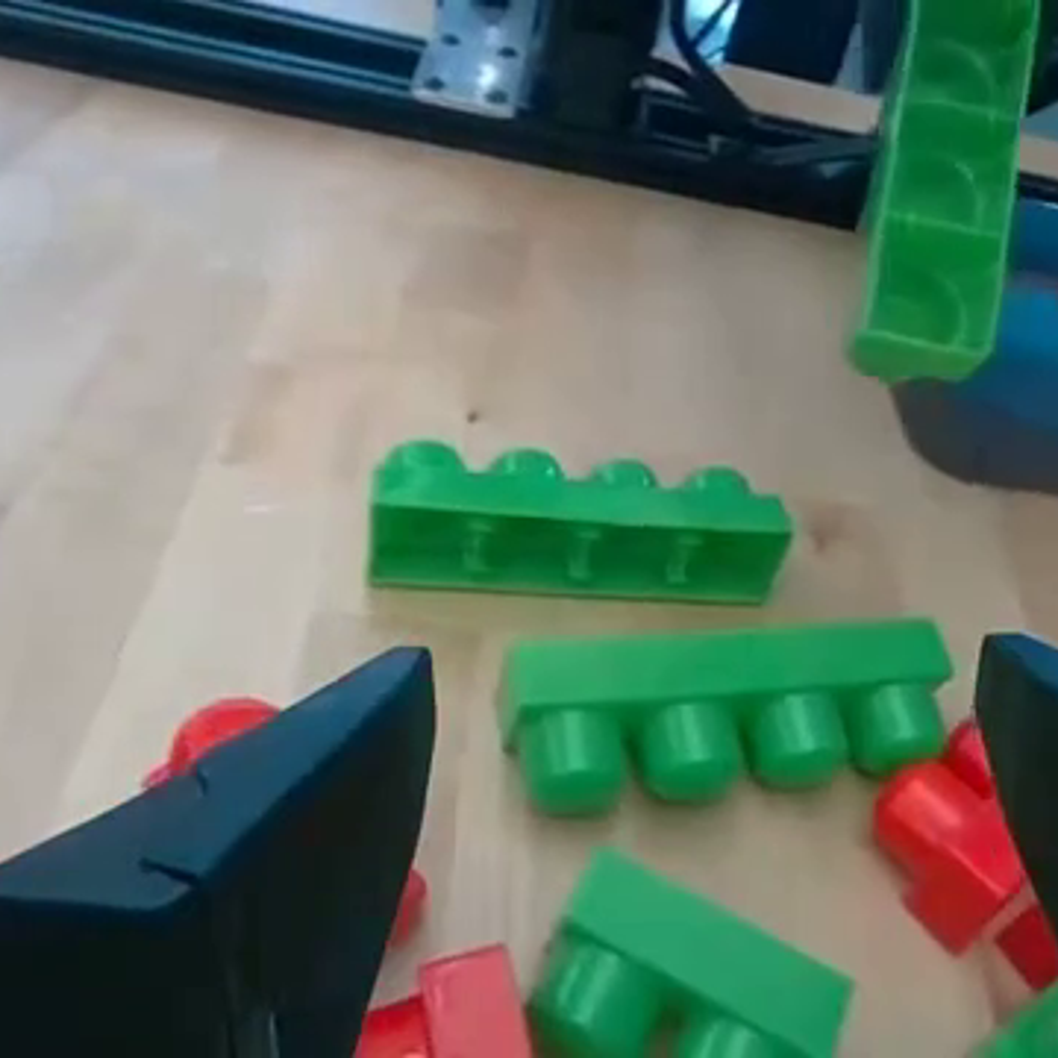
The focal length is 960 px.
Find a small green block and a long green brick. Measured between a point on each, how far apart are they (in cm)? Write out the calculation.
Small green block: pixel (794, 703), depth ≈ 25.8 cm
Long green brick: pixel (509, 527), depth ≈ 27.7 cm
Gap across the image ≈ 9.2 cm
Depth gap = 27.7 - 25.8 = 1.9 cm
Total distance = sqrt(gap across the image^2 + depth gap^2) = sqrt(9.2^2 + 1.9^2) = 9.4 cm
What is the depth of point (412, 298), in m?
0.381
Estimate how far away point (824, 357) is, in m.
0.414
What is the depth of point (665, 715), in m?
0.247
